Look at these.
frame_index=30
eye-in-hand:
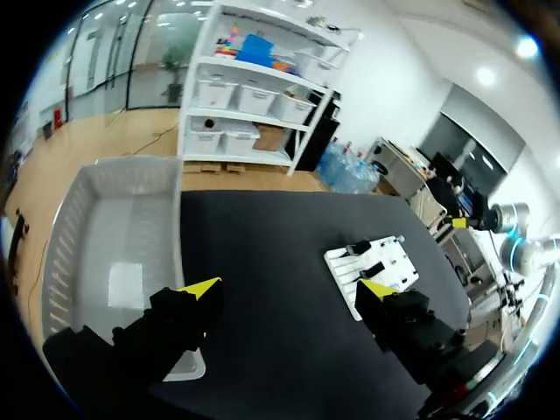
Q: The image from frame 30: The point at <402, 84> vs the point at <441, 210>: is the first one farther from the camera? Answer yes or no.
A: Yes.
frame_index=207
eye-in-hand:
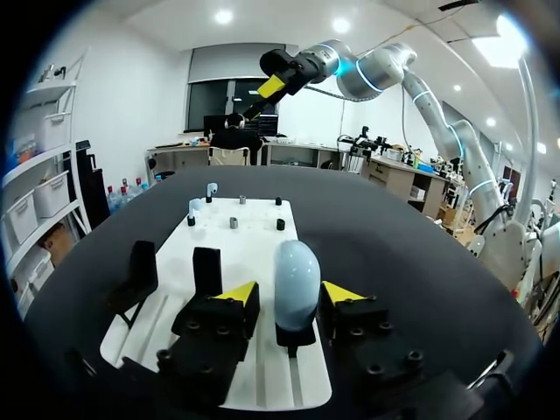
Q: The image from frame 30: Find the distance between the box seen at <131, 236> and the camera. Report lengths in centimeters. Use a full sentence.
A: The z-distance from the camera to the box seen at <131, 236> is 23 cm.
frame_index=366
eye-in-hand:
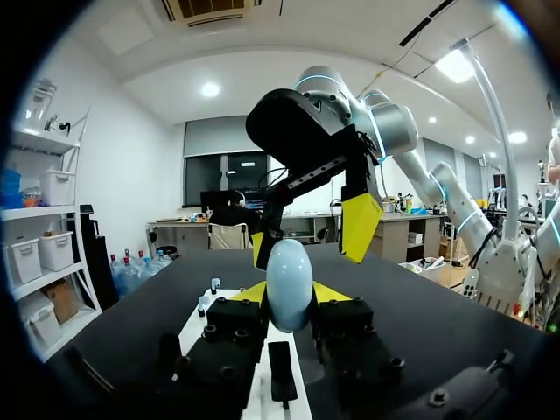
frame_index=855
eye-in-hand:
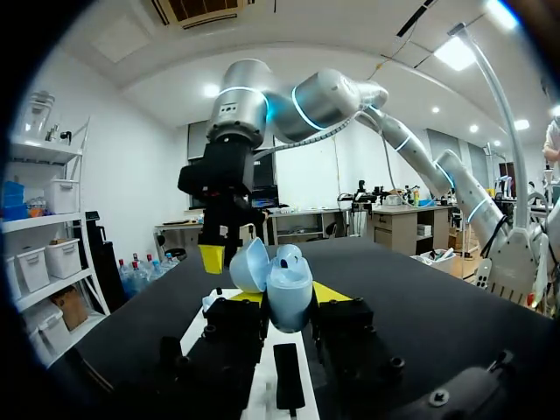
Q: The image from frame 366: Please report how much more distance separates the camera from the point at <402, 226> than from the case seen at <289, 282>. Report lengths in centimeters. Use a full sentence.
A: Along the viewing axis, the point at <402, 226> lies beyond the case seen at <289, 282> by 155 cm.
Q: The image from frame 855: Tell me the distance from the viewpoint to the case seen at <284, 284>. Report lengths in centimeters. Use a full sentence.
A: The case seen at <284, 284> is at a depth of 9 cm.
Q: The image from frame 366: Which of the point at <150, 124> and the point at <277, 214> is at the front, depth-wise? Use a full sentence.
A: Out of the point at <150, 124> and the point at <277, 214>, closest to the camera is the point at <277, 214>.
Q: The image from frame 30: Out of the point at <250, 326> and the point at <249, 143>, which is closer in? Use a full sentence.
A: When the point at <250, 326> and the point at <249, 143> are compared by distance to the camera, the closer is the point at <250, 326>.
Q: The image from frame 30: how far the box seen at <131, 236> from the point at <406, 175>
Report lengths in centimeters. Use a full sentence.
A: In the real scene, the box seen at <131, 236> and the point at <406, 175> are separated by 318 cm, point to point.
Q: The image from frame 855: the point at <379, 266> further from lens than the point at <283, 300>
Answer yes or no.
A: Yes.
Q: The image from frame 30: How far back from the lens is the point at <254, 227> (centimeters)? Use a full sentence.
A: The range from the camera to the point at <254, 227> is 35 cm.
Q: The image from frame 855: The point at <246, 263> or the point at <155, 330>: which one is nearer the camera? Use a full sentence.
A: The nearer to the camera, of the point at <246, 263> and the point at <155, 330>, is the point at <246, 263>.
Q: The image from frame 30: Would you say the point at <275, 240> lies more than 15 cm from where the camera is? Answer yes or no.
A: Yes.
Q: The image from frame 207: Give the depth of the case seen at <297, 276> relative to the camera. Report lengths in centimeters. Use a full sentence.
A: The case seen at <297, 276> lies at roughly 9 cm from the camera.
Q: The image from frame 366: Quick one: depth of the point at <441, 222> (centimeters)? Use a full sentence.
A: The range from the camera to the point at <441, 222> is 167 cm.
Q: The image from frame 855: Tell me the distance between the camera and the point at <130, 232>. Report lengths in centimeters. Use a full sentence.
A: The camera sees the point at <130, 232> at a depth of 161 cm.
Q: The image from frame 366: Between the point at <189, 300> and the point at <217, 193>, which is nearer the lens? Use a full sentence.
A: Comparing how far the point at <217, 193> and the point at <189, 300> are from the camera, the nearer is the point at <189, 300>.
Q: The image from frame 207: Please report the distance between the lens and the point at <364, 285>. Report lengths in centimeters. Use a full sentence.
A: The point at <364, 285> has a depth from the camera of 16 cm.
